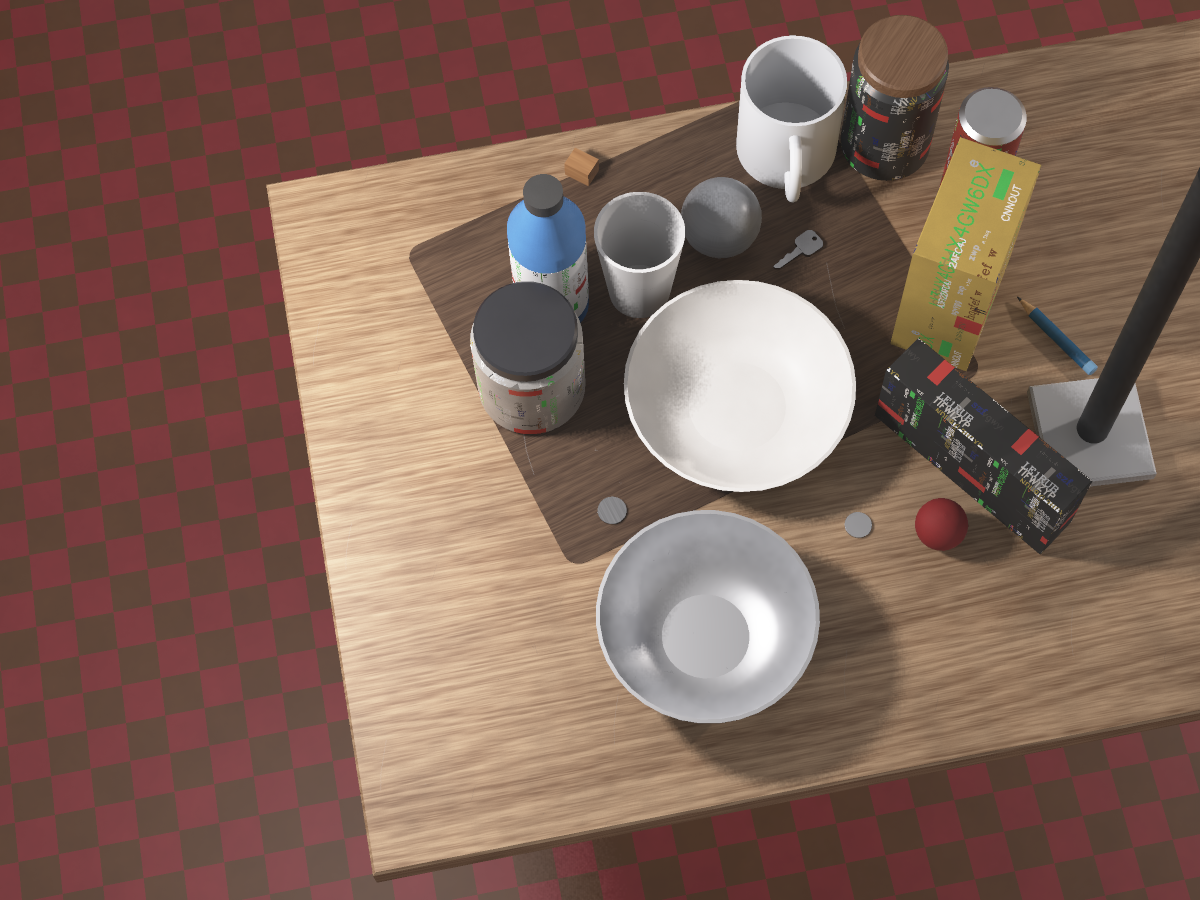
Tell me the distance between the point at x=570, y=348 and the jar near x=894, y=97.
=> Approximately 33 cm.
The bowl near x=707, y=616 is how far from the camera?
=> Approximately 167 cm.
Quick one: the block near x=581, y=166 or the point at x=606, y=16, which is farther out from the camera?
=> The point at x=606, y=16.
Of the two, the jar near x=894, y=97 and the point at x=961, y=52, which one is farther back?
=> The point at x=961, y=52.
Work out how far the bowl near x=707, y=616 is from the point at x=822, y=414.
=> Approximately 19 cm.
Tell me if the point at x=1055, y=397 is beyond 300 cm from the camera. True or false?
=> False.
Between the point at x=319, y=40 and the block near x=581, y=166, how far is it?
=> Approximately 106 cm.
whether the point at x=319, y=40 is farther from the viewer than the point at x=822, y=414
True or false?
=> True.
